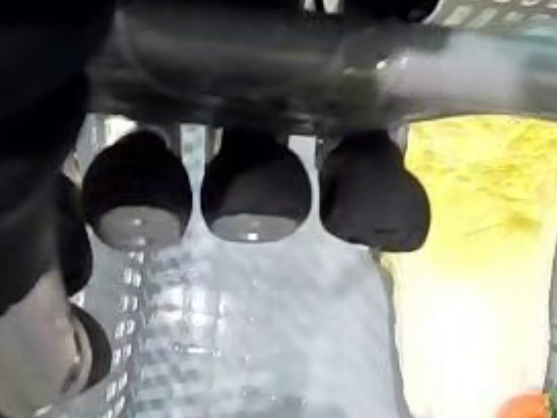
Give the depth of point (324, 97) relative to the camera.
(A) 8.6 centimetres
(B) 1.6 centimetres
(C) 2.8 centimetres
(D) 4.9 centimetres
(A) 8.6 centimetres
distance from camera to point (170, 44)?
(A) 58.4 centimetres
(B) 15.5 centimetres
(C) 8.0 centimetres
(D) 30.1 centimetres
(C) 8.0 centimetres
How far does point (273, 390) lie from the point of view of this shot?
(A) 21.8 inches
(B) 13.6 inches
(B) 13.6 inches
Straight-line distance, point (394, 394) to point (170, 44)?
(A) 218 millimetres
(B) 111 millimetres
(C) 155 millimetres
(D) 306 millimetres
(D) 306 millimetres
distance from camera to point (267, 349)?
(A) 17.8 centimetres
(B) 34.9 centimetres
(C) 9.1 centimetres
(B) 34.9 centimetres
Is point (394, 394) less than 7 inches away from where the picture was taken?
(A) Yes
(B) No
(B) No
